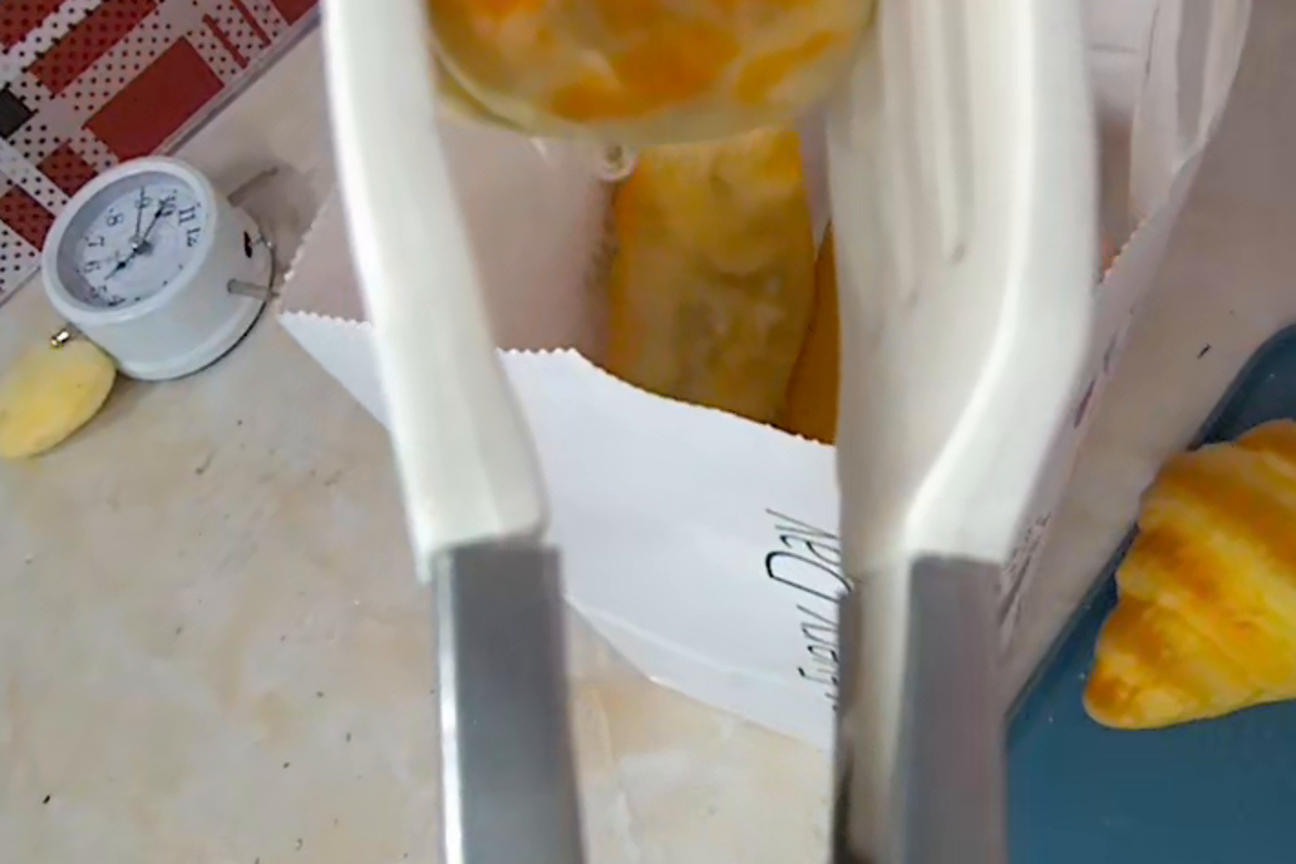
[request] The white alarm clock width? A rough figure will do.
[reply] 10 cm
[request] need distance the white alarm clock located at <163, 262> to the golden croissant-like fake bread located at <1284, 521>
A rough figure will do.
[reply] 45 cm
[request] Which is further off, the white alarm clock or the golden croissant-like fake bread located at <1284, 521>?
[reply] the white alarm clock
